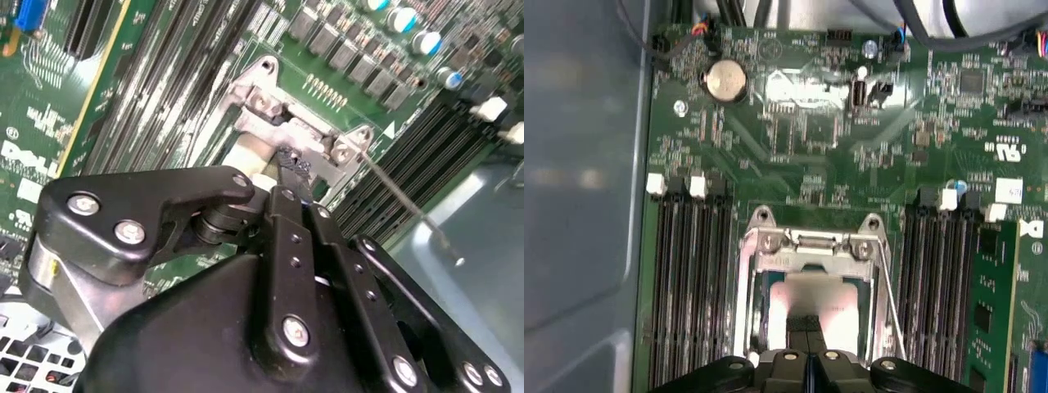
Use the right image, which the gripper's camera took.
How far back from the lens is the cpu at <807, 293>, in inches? 6.2 inches
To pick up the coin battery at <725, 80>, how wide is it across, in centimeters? 2.0 centimeters
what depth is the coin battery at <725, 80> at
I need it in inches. 6.4 inches
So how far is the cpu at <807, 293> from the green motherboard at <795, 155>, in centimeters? 6.8 centimeters
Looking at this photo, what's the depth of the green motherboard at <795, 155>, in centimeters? 16.5 centimeters
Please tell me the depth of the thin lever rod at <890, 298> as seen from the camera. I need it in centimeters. 16.1 centimeters
